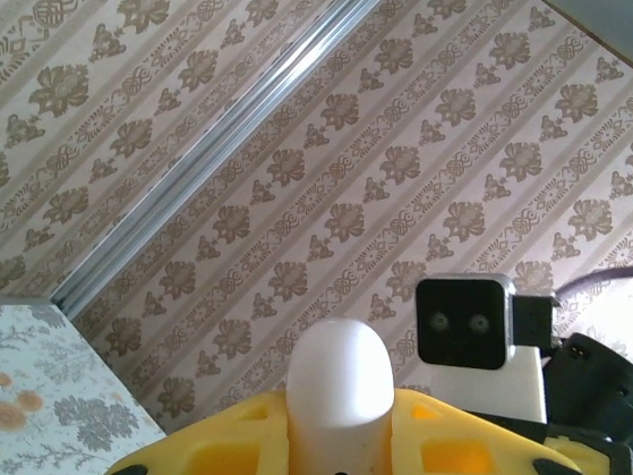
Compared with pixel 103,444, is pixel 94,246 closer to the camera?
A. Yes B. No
B. No
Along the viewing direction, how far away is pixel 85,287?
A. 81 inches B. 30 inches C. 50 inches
B. 30 inches
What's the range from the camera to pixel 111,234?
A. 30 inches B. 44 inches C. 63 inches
A. 30 inches
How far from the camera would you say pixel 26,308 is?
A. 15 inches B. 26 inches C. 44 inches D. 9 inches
B. 26 inches
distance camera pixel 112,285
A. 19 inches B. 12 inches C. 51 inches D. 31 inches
D. 31 inches
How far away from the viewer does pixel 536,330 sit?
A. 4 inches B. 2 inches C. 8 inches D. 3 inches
C. 8 inches
